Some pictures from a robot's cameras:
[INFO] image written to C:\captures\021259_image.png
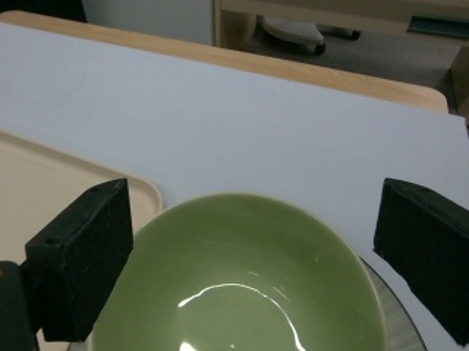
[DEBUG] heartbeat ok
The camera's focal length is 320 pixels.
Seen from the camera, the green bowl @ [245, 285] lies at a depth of 194 millimeters.
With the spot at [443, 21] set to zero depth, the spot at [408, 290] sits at -925 millimeters.
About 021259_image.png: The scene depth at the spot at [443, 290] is 74 millimeters.
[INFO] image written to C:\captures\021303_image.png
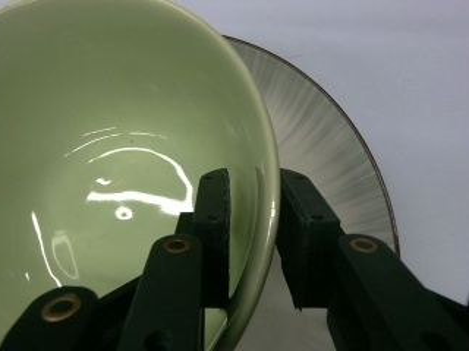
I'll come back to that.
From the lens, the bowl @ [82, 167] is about 130 millimeters away.
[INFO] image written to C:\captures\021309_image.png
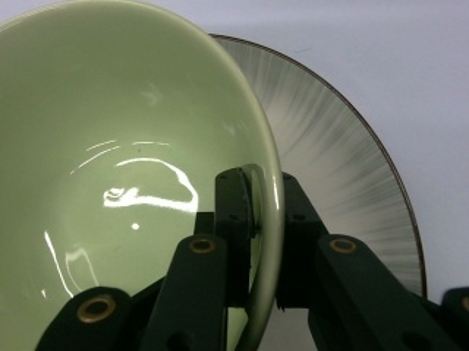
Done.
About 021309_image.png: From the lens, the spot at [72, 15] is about 81 millimeters away.
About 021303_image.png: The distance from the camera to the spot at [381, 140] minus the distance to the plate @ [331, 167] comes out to 20 millimeters.
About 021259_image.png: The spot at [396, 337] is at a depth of 171 millimeters.
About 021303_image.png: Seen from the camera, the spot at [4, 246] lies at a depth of 109 millimeters.
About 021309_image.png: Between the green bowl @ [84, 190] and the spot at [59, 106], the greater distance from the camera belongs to the green bowl @ [84, 190].
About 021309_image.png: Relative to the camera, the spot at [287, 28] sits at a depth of 153 millimeters.
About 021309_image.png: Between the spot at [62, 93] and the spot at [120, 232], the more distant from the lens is the spot at [120, 232].
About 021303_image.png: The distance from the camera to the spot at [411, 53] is 150 millimeters.
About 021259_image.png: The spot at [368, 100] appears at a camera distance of 376 millimeters.
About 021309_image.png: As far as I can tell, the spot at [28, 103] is 98 millimeters from the camera.
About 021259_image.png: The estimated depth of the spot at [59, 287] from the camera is 61 millimeters.
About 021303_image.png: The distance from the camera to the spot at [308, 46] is 159 millimeters.
